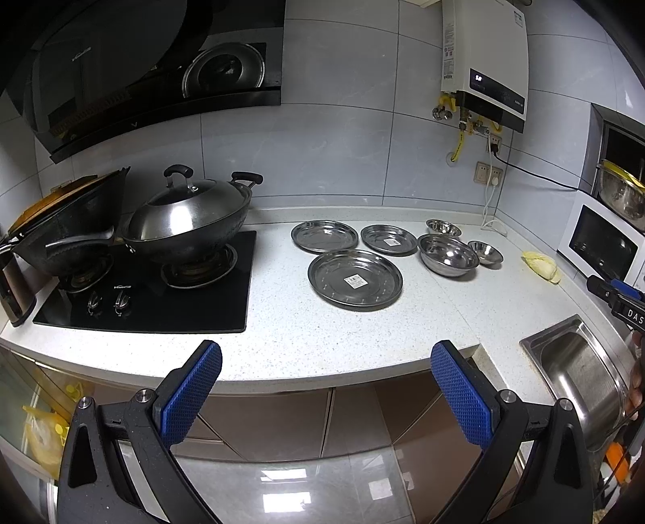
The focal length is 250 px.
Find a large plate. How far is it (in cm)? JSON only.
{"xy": [354, 279], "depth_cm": 55.0}
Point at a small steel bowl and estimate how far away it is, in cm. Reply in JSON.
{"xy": [437, 226], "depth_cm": 77.7}
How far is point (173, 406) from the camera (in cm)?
6.5
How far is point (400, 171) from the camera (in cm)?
75.2
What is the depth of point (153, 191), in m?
0.64
